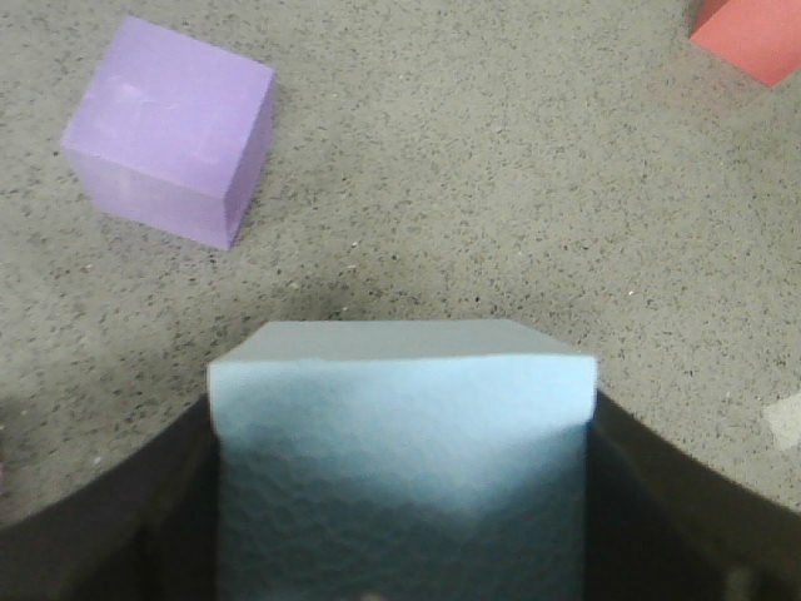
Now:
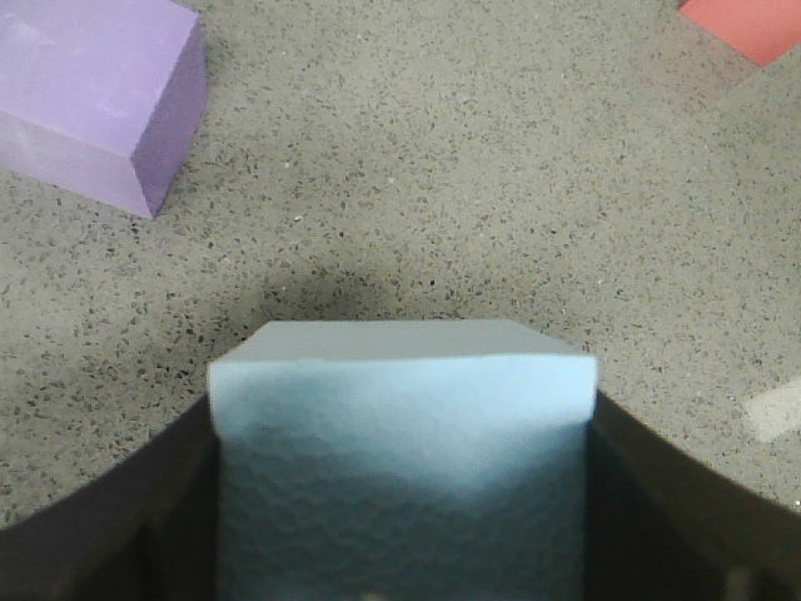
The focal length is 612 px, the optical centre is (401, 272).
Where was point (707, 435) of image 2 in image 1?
[738, 433]
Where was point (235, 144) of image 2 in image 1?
[297, 180]
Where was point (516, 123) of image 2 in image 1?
[546, 149]
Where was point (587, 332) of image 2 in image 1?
[621, 340]
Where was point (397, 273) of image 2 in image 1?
[445, 291]
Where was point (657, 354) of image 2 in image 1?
[687, 359]
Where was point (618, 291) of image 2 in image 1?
[649, 301]
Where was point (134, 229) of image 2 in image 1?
[212, 260]
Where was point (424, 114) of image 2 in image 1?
[463, 145]
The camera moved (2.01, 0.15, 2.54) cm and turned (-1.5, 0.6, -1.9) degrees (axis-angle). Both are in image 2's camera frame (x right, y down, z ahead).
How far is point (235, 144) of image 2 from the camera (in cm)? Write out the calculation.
Same point in image 1: (297, 180)
Lens distortion: small
With the camera's turn undone = (297, 180) rotated by (1.5, -0.6, 1.9) degrees = (293, 160)
Disparity in x = 293 - 235 = 58 px
Pixels from centre = 293 - 401 = -108 px
Depth = (focal length · move right - pixels from centre · move ahead) / disparity = (612 · 2.01 - (-108) · 2.54) / 58 = (1230.12 - (-274.32)) / 58 = 1504.44 / 58 = 25.9 cm
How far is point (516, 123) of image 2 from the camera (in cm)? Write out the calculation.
Same point in image 1: (546, 149)
Lens distortion: small
With the camera's turn undone = (546, 149) rotated by (1.5, -0.6, 1.9) degrees = (544, 137)
Disparity in x = 544 - 516 = 28 px
Pixels from centre = 544 - 401 = 143 px
Depth = (focal length · move right - pixels from centre · move ahead) / disparity = (612 · 2.01 - 143 · 2.54) / 28 = (1230.12 - 363.22) / 28 = 866.9 / 28 = 31.0 cm
